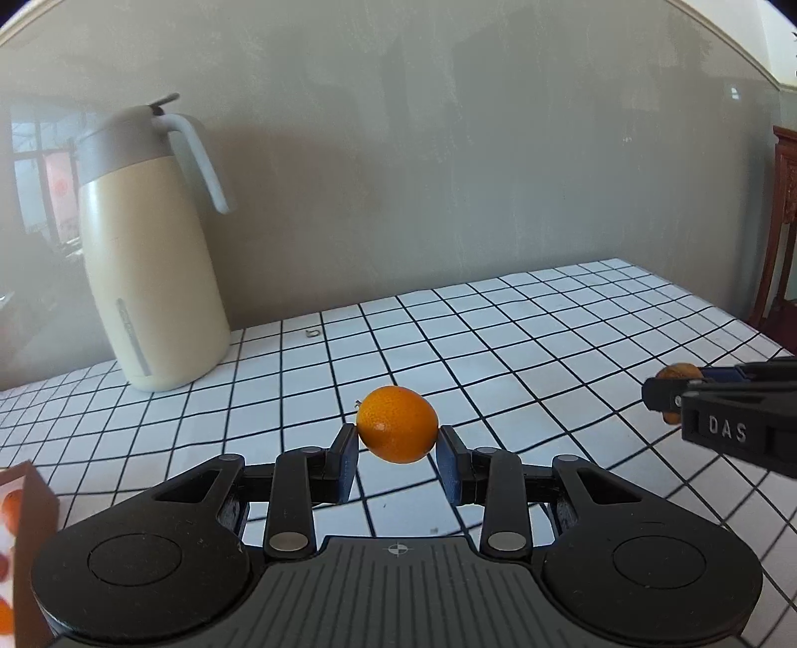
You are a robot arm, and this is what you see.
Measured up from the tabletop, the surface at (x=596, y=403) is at 0.0 cm.
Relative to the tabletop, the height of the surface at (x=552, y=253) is 1.6 cm.
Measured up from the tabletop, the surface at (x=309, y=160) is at 18.1 cm.
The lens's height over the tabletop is 18.4 cm.
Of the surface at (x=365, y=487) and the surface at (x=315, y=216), the surface at (x=315, y=216) is higher.
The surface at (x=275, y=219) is 11.8 cm above the tabletop.
